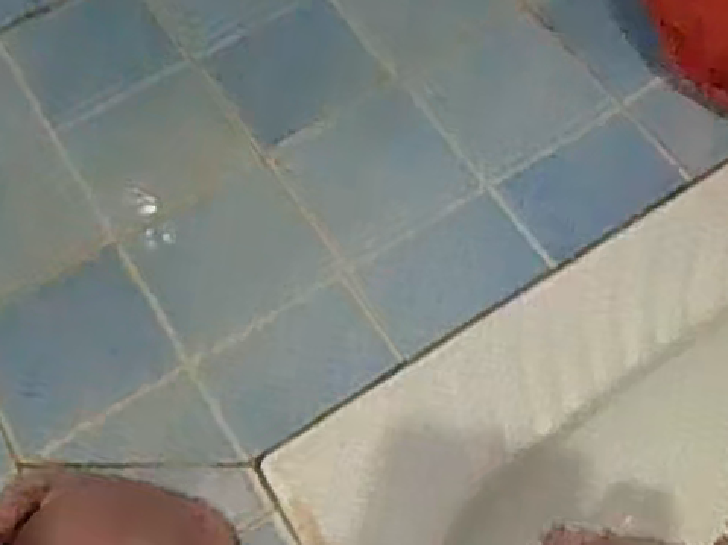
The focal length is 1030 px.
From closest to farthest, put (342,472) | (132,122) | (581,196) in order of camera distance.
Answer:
(342,472), (581,196), (132,122)

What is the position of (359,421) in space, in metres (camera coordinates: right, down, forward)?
(-0.003, 0.117, 0.814)

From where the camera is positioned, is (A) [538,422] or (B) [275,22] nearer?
(A) [538,422]

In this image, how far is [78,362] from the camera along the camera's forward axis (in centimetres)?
88.4

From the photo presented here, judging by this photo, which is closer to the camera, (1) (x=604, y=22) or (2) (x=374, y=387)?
(2) (x=374, y=387)

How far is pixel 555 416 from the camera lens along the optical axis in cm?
79.6

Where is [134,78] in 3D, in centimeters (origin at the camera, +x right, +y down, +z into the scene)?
(-21.8, -18.7, 104.1)

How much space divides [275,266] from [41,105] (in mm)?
310

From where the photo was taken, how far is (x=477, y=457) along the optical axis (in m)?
0.792

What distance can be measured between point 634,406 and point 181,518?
380 millimetres

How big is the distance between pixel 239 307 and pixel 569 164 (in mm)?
314

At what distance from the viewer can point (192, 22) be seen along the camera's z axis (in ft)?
3.499

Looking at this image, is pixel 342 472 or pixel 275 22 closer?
pixel 342 472

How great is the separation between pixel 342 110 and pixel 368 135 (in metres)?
0.044

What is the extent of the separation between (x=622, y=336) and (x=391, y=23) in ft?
1.360

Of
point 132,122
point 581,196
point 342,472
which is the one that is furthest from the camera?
point 132,122

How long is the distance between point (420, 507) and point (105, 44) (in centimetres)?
57.2

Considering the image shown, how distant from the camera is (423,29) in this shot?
3.353 feet

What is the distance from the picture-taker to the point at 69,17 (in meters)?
1.092

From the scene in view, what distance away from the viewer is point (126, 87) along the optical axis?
103.8cm

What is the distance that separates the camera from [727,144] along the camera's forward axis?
0.876 metres

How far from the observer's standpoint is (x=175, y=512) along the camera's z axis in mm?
790

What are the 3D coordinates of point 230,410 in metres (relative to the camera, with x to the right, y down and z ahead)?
(-0.105, 0.111, 0.844)
